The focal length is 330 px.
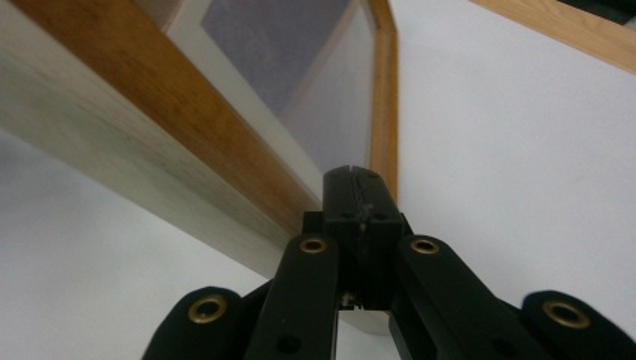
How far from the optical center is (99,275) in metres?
0.197

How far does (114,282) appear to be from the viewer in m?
0.193

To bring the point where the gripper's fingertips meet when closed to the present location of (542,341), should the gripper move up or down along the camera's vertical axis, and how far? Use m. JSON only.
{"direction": "down", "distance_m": 0.019}

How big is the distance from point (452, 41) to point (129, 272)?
1.034ft

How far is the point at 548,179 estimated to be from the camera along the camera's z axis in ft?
0.702

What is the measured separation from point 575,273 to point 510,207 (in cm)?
4.8

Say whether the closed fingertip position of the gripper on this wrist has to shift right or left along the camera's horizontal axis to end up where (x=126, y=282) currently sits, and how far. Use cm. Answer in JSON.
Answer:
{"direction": "left", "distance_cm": 12.2}

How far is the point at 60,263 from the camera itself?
0.203 metres

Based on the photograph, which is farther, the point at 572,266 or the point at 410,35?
the point at 410,35

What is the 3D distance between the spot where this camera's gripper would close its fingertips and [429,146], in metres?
0.145

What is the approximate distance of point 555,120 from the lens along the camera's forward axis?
0.240m

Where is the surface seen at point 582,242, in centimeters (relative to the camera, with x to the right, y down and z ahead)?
(15.6, 3.7, 19.0)

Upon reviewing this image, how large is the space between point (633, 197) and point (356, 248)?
22.4 cm

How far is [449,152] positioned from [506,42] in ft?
0.468

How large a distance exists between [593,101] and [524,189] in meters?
0.108

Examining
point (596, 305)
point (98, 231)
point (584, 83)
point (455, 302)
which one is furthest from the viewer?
point (584, 83)

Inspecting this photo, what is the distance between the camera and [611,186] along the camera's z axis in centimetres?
20.8

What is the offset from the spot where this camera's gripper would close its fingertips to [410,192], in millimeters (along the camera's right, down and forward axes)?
(52, 2, 103)

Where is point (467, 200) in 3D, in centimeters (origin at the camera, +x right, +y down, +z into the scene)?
(9.6, 1.3, 20.9)

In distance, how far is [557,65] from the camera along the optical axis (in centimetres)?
27.2

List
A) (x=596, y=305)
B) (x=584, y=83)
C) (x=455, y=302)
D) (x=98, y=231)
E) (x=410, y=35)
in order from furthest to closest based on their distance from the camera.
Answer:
(x=410, y=35)
(x=584, y=83)
(x=98, y=231)
(x=596, y=305)
(x=455, y=302)

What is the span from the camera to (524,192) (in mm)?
210

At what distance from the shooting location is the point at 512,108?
0.249 metres

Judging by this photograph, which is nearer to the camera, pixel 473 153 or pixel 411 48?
pixel 473 153

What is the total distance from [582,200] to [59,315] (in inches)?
12.69

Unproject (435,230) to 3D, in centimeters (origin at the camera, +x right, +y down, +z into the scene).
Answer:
(7.3, 3.1, 20.0)

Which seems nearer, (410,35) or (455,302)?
(455,302)
